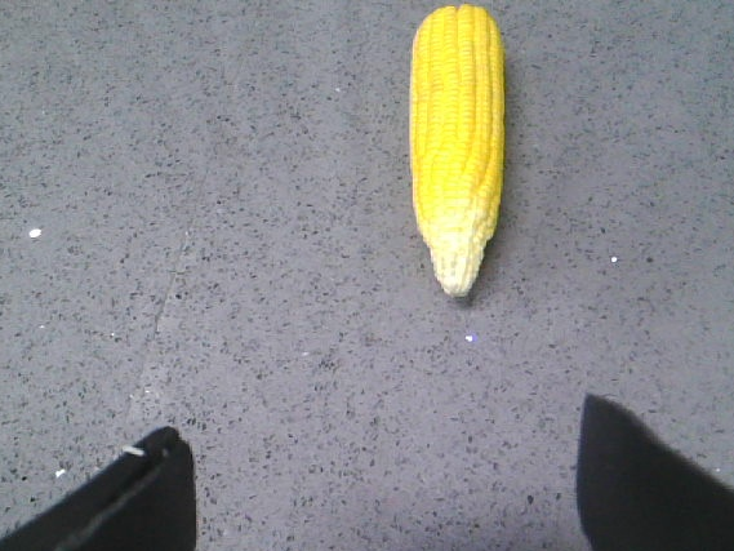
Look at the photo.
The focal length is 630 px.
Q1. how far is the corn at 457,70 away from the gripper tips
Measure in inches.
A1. approximately 10.3 inches

